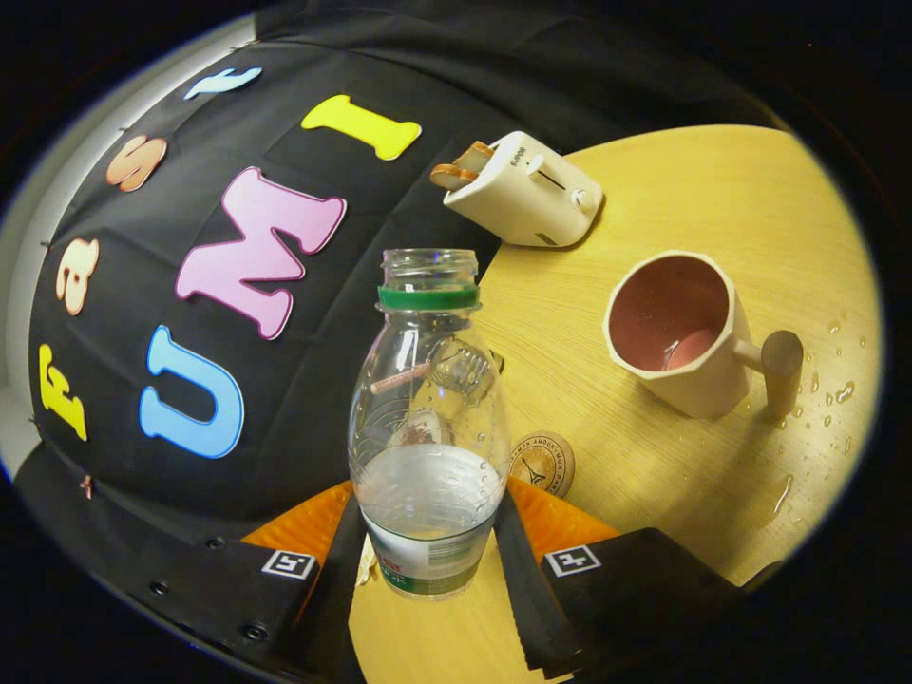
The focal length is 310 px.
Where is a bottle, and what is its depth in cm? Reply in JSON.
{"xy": [427, 409], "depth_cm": 8.6}
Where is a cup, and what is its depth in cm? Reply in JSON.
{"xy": [676, 331], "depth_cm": 15.9}
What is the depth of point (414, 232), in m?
0.60
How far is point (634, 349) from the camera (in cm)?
15.0
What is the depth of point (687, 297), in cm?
13.3
